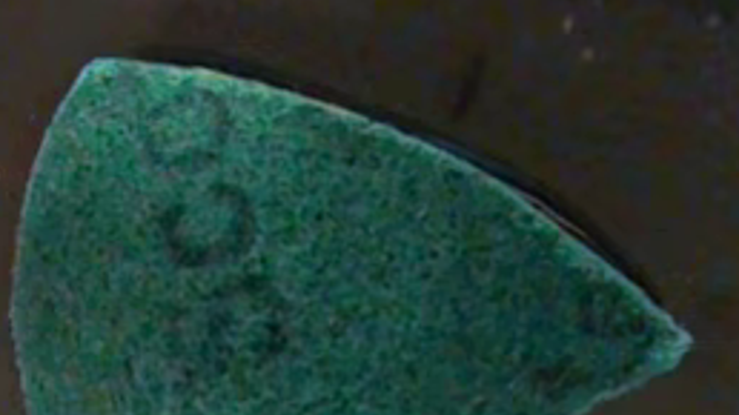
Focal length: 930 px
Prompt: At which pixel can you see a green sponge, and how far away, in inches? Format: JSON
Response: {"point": [296, 350], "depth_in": 3}

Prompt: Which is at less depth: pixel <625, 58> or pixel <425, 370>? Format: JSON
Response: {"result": "pixel <425, 370>"}

